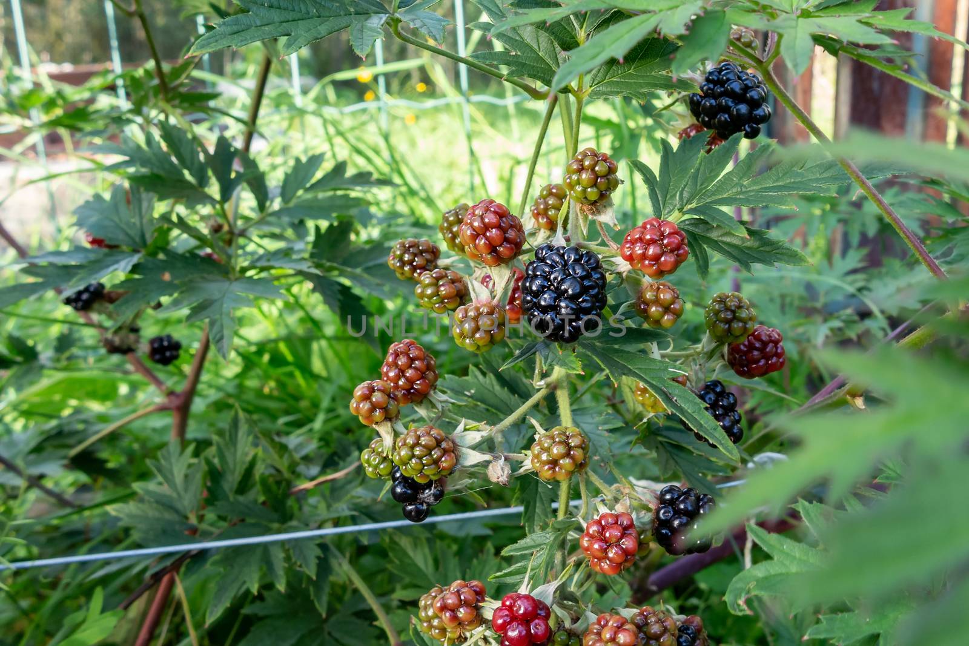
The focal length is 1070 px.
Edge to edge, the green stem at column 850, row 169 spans 3 mm.
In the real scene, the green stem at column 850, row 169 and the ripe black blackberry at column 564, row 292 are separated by 80 mm, point to point.
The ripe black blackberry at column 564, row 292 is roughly 20 mm across.
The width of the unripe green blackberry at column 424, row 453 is 14 mm.
